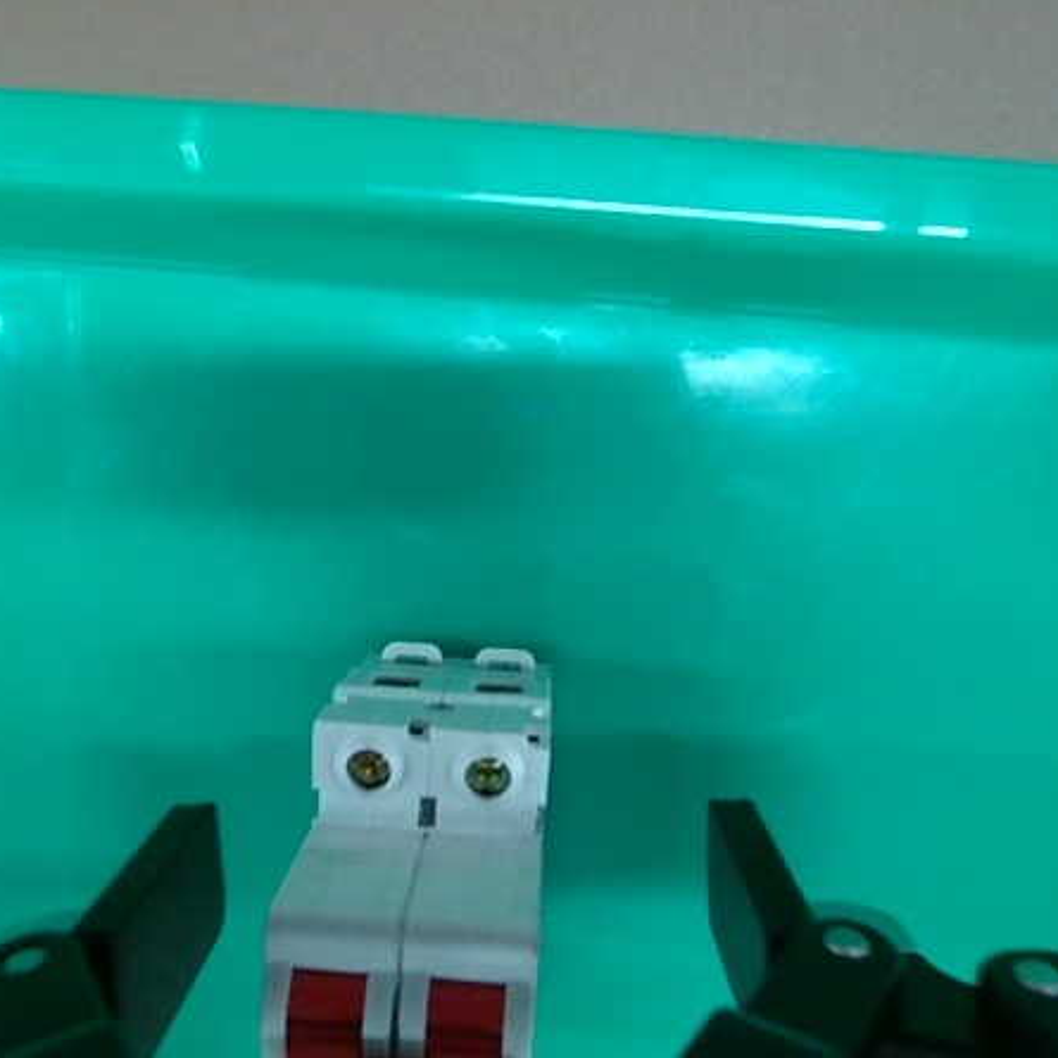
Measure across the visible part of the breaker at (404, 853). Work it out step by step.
Physical size ~ 3.5 cm
Opposite edges: (301, 847), (541, 861)
Size in pixels = sqrt((541 - 301)**2 + (861 - 847)**2) = 240 px
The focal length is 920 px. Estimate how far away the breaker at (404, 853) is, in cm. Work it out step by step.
Depth = focal length * physical size / size in pixels = 920 * 3.5 / 240 = 13.4 cm
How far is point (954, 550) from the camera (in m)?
0.171
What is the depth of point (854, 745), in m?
0.177
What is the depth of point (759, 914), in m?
0.117
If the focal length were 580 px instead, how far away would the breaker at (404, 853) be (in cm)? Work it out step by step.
Depth = focal length * physical size / size in pixels = 580 * 3.5 / 240 = 8.5 cm
